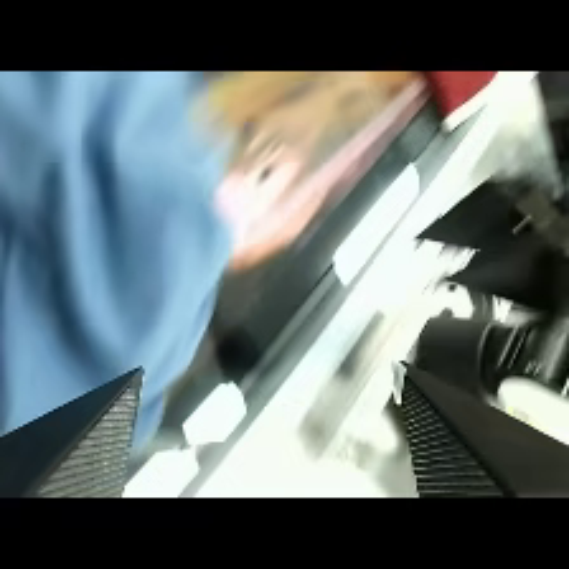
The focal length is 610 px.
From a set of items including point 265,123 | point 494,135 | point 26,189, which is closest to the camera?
point 26,189

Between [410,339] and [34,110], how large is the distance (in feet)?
1.471

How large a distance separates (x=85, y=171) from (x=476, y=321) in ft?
1.457

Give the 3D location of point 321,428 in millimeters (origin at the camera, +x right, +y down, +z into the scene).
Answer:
(51, 123, 564)

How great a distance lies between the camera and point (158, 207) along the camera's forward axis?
1.371 ft

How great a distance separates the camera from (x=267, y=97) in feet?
1.598

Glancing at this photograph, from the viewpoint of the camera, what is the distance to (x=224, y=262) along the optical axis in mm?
464

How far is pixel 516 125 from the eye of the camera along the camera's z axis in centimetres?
82.4

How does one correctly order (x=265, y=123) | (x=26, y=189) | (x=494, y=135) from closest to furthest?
(x=26, y=189) < (x=265, y=123) < (x=494, y=135)

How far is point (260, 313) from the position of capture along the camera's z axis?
1.639 ft

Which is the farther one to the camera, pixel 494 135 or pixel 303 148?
pixel 494 135

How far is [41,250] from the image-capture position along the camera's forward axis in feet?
1.185

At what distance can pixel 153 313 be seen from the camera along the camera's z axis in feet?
1.387

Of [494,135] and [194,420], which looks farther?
[494,135]

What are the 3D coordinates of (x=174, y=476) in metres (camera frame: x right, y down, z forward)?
(-0.067, 0.133, 0.447)

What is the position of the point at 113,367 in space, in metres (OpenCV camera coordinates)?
(-0.101, 0.048, 0.401)

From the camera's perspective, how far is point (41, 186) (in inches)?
14.13

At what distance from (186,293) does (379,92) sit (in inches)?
11.85

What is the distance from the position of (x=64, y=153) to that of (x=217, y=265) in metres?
0.139

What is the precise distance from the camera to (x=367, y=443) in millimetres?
607

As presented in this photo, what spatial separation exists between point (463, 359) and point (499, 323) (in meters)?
0.053

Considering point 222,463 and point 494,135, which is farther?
point 494,135

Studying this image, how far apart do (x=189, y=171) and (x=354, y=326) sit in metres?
0.243
